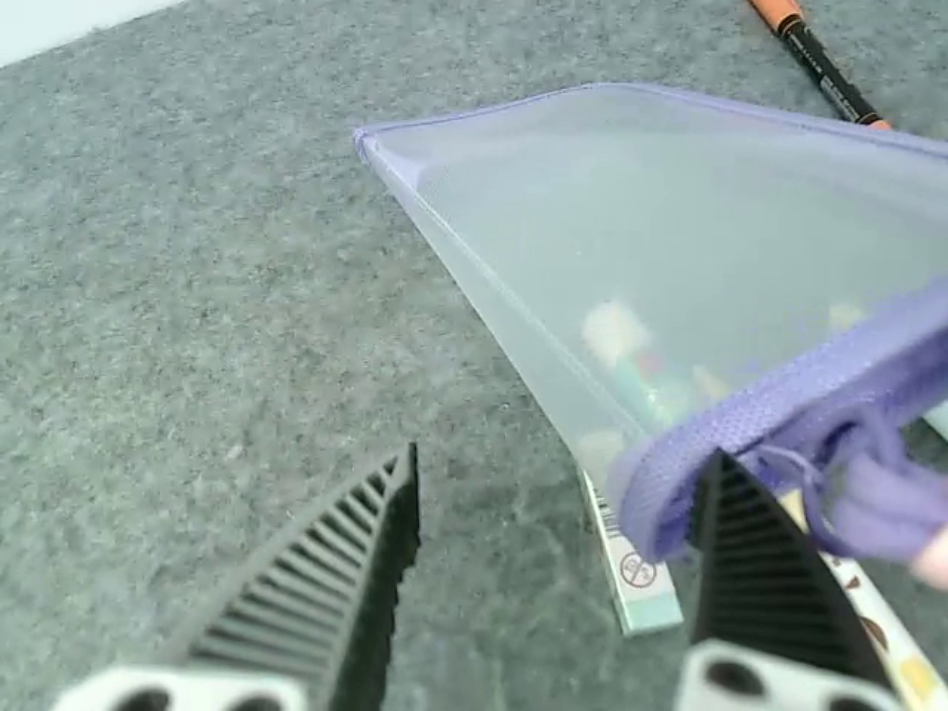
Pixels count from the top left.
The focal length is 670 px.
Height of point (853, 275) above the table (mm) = 16
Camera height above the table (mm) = 215
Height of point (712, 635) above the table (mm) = 130
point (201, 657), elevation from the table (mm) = 132
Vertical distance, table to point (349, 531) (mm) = 114
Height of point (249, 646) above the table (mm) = 131
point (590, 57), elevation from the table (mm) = 0
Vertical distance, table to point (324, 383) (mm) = 0
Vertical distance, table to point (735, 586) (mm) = 125
